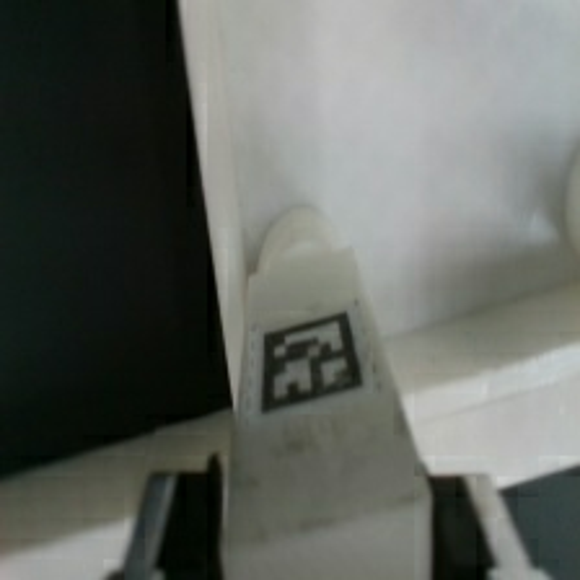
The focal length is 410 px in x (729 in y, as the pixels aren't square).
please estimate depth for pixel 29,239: around 14.4 centimetres
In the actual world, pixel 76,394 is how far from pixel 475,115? around 15.7 centimetres
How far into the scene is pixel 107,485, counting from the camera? around 14.8 centimetres
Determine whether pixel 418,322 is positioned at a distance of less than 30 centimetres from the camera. yes
